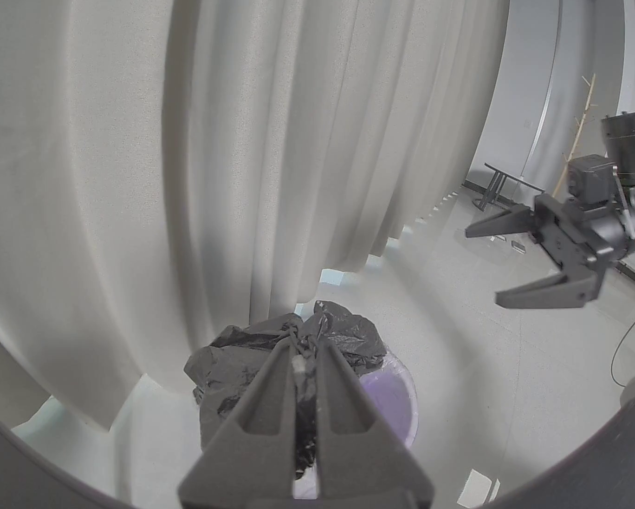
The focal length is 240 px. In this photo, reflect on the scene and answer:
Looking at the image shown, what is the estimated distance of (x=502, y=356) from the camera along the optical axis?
2.221 ft

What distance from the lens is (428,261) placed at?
1.081 m

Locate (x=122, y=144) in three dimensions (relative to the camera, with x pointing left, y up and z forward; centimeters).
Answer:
(17.9, 9.4, 16.3)

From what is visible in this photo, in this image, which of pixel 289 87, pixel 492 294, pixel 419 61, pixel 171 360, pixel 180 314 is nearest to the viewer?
pixel 289 87

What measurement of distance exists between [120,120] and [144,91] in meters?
0.036

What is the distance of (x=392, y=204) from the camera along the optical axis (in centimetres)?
89.5

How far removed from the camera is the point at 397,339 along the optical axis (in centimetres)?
71.3

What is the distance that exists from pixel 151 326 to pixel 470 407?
0.757 meters

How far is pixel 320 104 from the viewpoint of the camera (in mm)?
310

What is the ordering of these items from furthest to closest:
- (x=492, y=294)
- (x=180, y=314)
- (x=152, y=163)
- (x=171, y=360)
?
(x=492, y=294) > (x=171, y=360) > (x=180, y=314) > (x=152, y=163)

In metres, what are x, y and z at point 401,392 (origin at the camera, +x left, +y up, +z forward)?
(-0.129, -0.212, 0.342)

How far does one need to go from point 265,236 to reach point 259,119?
0.554 ft

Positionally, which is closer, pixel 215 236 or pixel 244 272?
pixel 215 236

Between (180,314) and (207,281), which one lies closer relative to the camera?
(180,314)

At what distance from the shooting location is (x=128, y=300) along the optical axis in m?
0.285

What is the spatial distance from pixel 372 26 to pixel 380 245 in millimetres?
761

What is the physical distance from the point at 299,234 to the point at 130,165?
30.0 centimetres

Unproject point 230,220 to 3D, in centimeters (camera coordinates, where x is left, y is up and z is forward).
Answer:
(11.3, 4.3, 29.8)

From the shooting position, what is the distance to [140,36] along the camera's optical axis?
111 millimetres

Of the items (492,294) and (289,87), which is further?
(492,294)

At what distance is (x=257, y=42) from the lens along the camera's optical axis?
18.4 centimetres

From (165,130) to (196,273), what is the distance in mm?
264

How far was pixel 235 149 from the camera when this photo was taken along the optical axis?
246 mm
